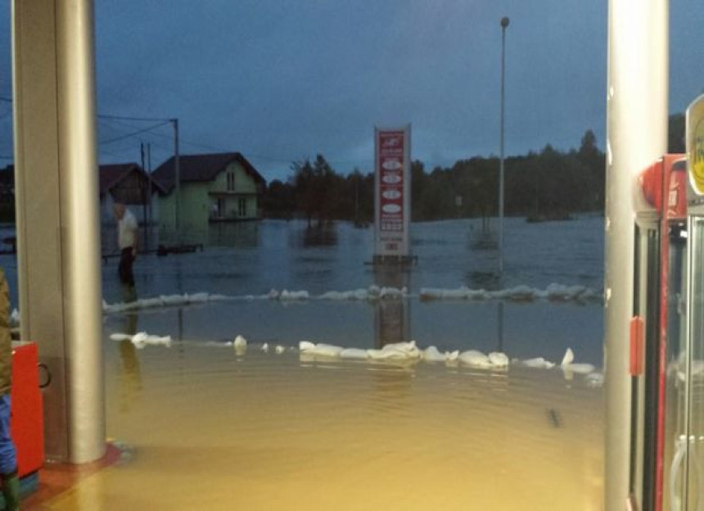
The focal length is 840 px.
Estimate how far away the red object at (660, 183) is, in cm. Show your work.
Opposite edges: (672, 153), (672, 220)
Real span ≈ 25.7 cm
Span in pixels = 220 - 153 = 67 px
Depth = focal length × real span / span in pixels = 840 × 25.7 / 67 = 322.2 cm
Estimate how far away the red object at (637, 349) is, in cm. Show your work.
Opposite edges: (637, 316), (636, 376)
Real span ≈ 26.3 cm
Span in pixels = √((637 - 636)² + (376 - 316)²) = 60 px
Depth = focal length × real span / span in pixels = 840 × 26.3 / 60 = 368.2 cm
